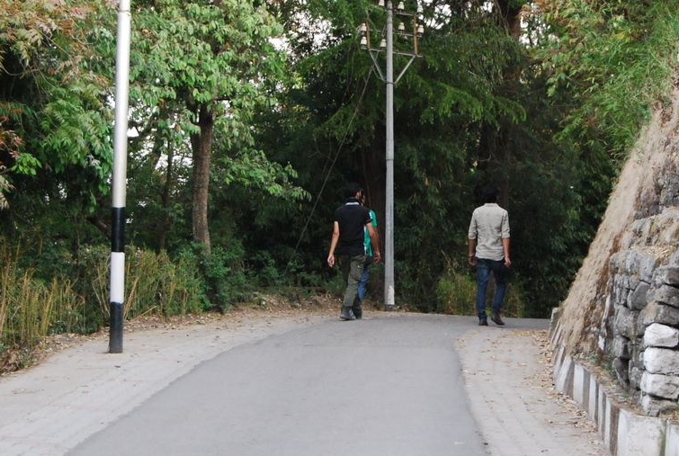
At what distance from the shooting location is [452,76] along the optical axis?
2683 cm

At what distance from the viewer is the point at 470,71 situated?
2669cm

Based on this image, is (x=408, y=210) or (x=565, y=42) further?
(x=408, y=210)

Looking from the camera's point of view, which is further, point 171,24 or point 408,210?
point 408,210

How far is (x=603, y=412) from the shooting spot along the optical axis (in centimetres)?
908

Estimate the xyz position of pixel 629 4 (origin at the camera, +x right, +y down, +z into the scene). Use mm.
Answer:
(4041, -3113, 15499)

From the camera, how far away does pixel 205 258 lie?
2084cm

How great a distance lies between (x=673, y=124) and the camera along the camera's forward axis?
10.8m

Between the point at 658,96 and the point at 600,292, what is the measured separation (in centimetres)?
253

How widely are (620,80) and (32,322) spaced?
8.26 m

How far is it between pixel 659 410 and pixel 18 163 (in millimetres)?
10074

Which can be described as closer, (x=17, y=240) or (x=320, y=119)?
(x=17, y=240)

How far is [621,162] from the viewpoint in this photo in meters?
17.2

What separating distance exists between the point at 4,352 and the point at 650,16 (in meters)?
9.12

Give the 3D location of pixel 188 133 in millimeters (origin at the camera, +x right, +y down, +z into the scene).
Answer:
(-2653, -1660, 19843)

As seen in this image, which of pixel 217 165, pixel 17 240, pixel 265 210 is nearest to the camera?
pixel 17 240

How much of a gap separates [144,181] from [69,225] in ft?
17.7

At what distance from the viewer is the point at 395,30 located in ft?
87.9

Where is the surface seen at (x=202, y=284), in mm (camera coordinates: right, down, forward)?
(-2469, 1027, 20364)

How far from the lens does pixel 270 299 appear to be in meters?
22.9

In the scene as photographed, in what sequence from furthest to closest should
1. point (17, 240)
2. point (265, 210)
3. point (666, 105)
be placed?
point (265, 210), point (17, 240), point (666, 105)

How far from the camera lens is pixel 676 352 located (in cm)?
794

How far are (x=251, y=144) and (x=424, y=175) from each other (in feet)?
22.3
